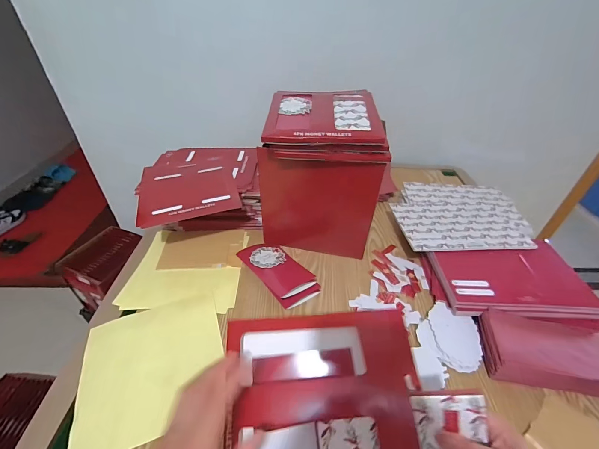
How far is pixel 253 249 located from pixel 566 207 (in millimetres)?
1191

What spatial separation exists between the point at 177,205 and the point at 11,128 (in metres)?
1.451

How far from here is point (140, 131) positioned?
3.117ft

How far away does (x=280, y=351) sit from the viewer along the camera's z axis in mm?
369

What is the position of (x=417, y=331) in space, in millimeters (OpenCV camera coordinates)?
(199, 180, 489)

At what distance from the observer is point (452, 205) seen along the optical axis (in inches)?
26.86

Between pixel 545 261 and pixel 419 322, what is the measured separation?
27.9cm

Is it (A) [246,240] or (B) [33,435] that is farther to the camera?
(A) [246,240]

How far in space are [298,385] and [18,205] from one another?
5.875ft

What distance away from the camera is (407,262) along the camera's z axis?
0.615 meters

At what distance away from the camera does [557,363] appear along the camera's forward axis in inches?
16.22

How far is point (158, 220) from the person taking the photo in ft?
1.796

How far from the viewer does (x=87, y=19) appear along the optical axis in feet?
2.308

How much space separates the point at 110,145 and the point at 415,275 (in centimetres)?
96.8

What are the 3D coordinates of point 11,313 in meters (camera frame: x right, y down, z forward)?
(-1.404, 0.435, 1.418)

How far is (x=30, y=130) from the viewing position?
4.778 feet

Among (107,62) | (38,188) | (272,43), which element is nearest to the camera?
(107,62)

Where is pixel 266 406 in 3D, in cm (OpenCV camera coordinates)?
(-3.8, 21.3, 33.9)

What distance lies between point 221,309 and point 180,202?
228 mm

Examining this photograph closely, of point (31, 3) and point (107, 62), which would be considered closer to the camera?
point (31, 3)

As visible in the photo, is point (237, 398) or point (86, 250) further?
point (86, 250)

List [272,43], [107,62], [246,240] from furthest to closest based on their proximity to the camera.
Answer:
[272,43], [107,62], [246,240]

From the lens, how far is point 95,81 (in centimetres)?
81.1
